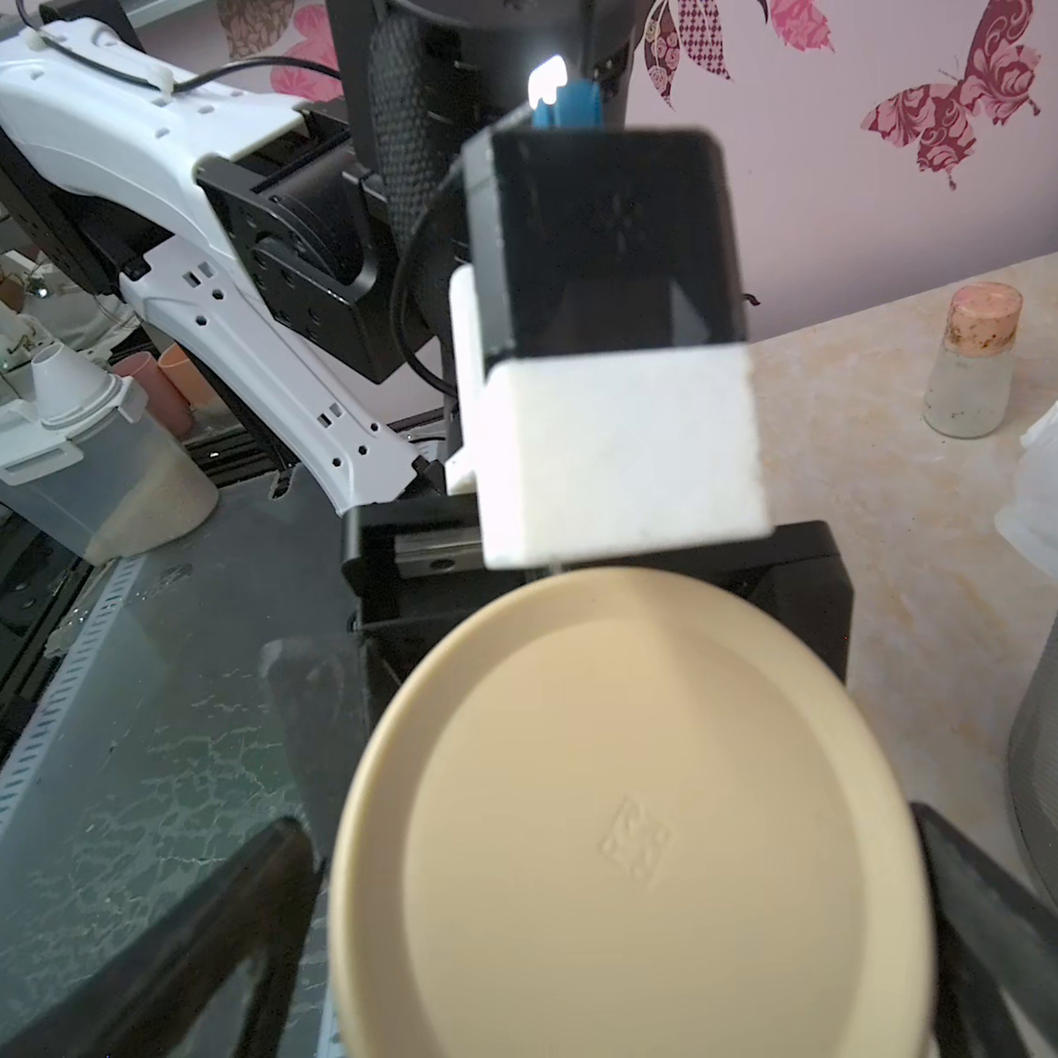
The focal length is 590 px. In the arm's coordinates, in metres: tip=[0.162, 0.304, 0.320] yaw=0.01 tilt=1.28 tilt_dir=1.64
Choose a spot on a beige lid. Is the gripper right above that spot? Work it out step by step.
Beige lid: at (631, 853)
Spot straight below the gripper: (605, 847)
Offset right in the image ≈ 0.007 m
Offset up in the image ≈ -0.007 m
Image right, in the arm's axes = (cos(yaw), sin(yaw)) = (cos(0.01), sin(0.01)) = (1.000, 0.010)
Image up, in the arm's axes = (-sin(yaw), cos(yaw)) = (-0.010, 1.000)
Move = offset right × image right + offset up × image up = 0.007 × (1.000, 0.010) + (-0.007) × (-0.010, 1.000) = (0.007, -0.007) m
Goal = tip + move = (0.162, 0.304) + (0.007, -0.007) = (0.169, 0.297) m
Distance to move = √(0.007² + (-0.007)²) = 0.010 m
Lined up (within 0.02 m)? 0.010 < 0.02, so yes
